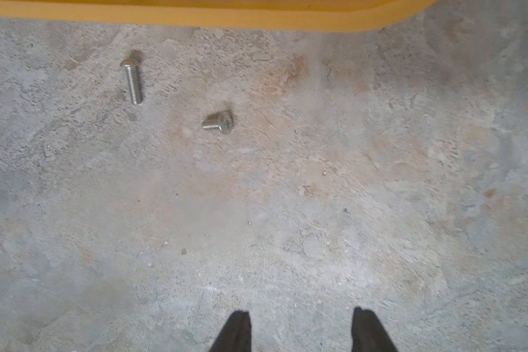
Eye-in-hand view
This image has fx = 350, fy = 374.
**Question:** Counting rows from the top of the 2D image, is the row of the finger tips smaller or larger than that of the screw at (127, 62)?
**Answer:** The row number is larger for the finger tips.

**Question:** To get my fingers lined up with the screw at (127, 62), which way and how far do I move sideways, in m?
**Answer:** 0.10 metres left or so.

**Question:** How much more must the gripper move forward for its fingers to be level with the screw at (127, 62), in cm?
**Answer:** Approx. 12 centimetres.

